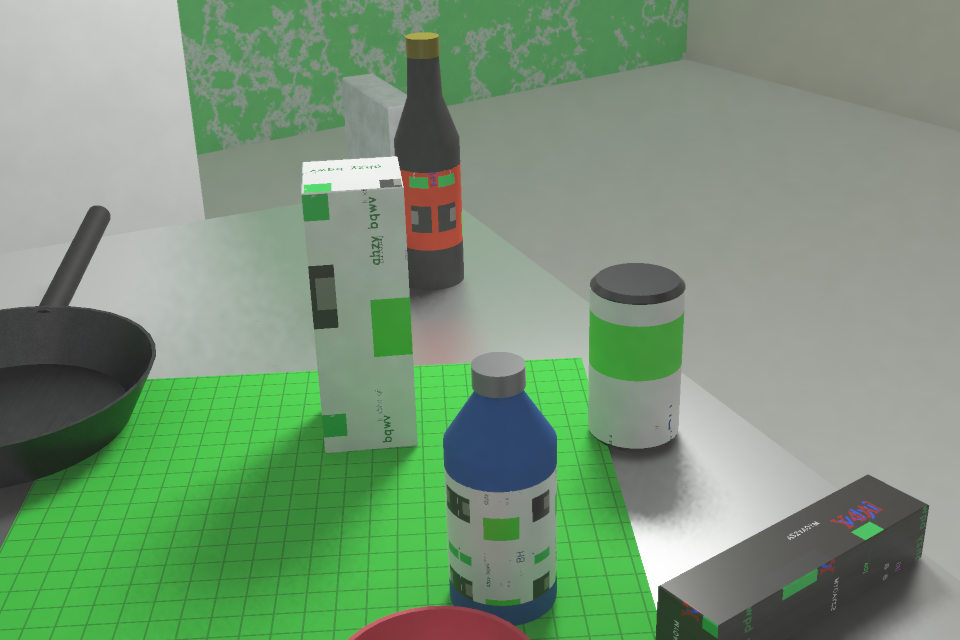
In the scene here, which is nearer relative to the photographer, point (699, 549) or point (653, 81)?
point (699, 549)

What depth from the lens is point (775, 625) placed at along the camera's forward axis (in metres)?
0.673

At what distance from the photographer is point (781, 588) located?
666 mm

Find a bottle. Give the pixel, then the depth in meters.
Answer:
(430,171), 1.096 meters

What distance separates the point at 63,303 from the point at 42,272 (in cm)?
19.2

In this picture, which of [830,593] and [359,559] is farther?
[359,559]

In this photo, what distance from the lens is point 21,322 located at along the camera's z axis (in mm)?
1019

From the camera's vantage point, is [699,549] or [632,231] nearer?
[699,549]

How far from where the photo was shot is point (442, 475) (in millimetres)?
852

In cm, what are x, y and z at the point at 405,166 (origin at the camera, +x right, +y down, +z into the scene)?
(-6.7, -13.8, 110.1)

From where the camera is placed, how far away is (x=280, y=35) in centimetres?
402.9

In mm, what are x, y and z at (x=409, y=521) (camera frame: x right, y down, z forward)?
(-46, 132, 802)

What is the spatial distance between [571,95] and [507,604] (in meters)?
4.016

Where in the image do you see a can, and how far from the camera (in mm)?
(635, 355), 837 mm

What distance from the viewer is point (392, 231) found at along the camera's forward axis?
0.817 m

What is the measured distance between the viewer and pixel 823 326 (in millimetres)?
2718

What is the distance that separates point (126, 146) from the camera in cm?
177.1

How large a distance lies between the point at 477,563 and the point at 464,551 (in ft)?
0.033

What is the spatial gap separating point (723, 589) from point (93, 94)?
52.77 inches
